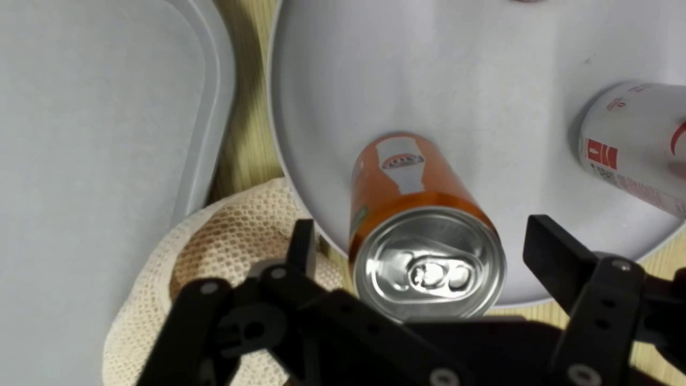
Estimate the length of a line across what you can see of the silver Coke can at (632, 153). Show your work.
True size ~ 5.8 cm
Edge pixels: (632, 84), (632, 194)
Size in pixels = 194 - 84 = 110 px
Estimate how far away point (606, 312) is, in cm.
8.6
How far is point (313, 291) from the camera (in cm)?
10.4
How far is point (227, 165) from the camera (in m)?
0.235
